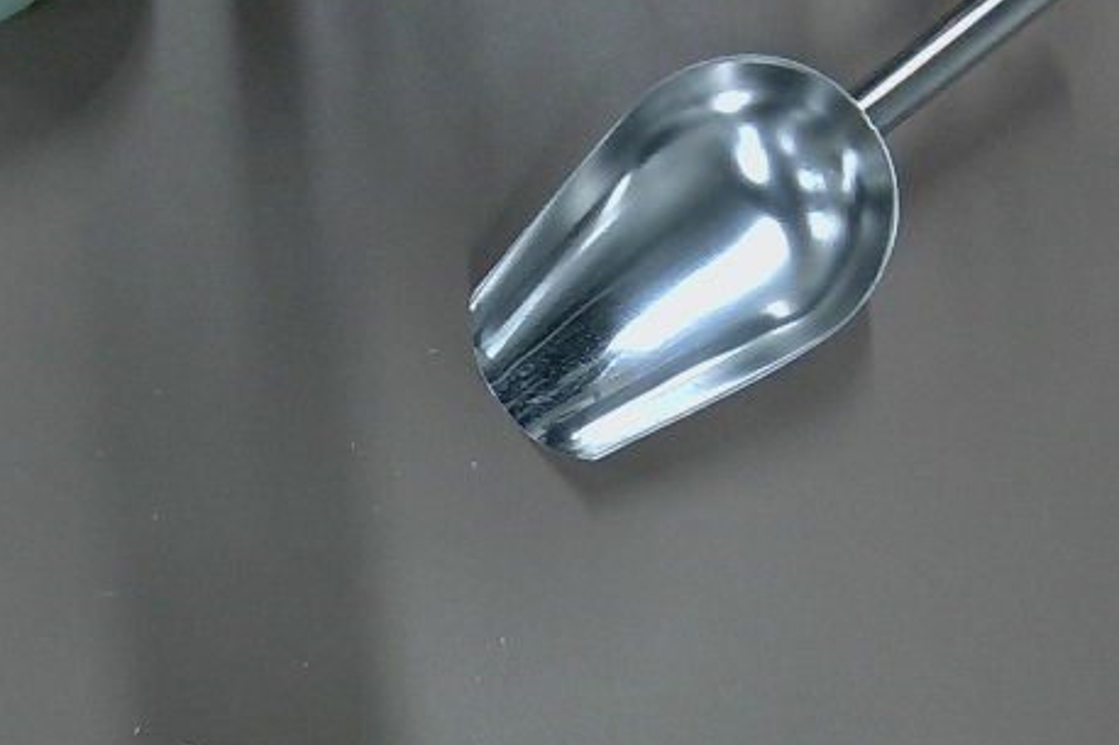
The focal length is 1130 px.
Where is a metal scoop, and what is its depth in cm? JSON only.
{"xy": [717, 238], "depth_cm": 37.1}
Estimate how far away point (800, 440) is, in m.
0.40
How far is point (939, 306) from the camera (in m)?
0.40
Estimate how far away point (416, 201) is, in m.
0.40
